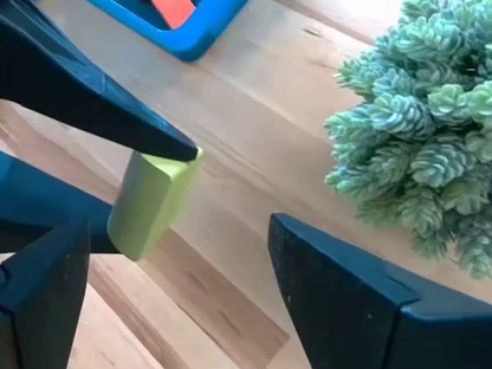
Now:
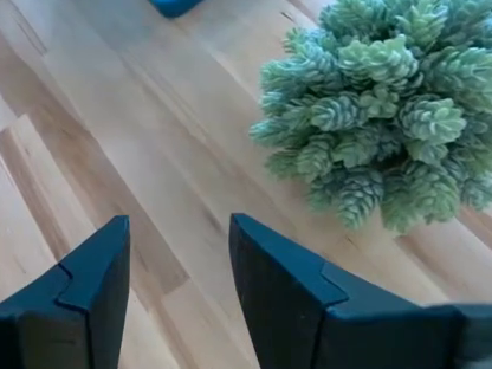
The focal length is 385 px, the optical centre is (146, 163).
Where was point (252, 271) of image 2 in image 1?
on the gripper
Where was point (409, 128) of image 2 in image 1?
out of view
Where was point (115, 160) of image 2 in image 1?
[175, 225]
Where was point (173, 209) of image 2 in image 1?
[251, 266]
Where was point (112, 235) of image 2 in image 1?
on the gripper
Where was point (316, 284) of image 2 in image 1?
on the gripper
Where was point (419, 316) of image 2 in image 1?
on the gripper
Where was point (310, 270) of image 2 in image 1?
on the gripper
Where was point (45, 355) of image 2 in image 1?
on the gripper
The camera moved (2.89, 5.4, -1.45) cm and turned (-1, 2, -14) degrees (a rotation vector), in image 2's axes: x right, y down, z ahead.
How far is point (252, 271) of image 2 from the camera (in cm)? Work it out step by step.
Match in image 1: it moves with the camera, so can't triangulate
Estimated depth ≈ 8.7 cm
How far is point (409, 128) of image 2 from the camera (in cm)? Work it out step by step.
Match in image 1: out of view, so can't triangulate
Estimated depth ≈ 17.5 cm
